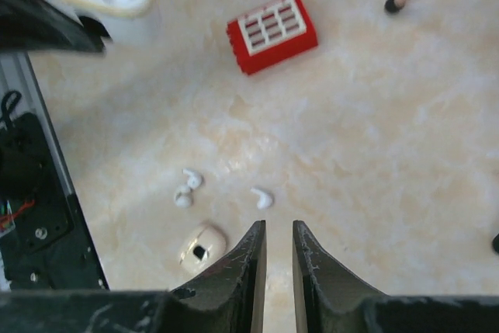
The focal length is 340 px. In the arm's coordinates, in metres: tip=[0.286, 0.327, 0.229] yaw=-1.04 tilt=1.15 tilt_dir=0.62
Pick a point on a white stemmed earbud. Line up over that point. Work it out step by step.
White stemmed earbud: at (265, 202)
Going straight down, the gripper lands at: (322, 256)
Offset right in the image: about -0.061 m
Offset up in the image: about 0.059 m
Image right, in the arm's axes = (cos(yaw), sin(yaw)) = (cos(-1.04), sin(-1.04)) = (0.506, -0.862)
Image up, in the arm's axes = (-sin(yaw), cos(yaw)) = (0.862, 0.506)
Move = offset right * image right + offset up * image up = -0.061 * (0.506, -0.862) + 0.059 * (0.862, 0.506) = (0.020, 0.082) m
Goal = tip + move = (0.286, 0.327) + (0.020, 0.082) = (0.306, 0.409) m
Length of the move = sqrt(0.020^2 + 0.082^2) = 0.084 m
Already lined up (within 0.02 m)? 0.084 >= 0.02, so no
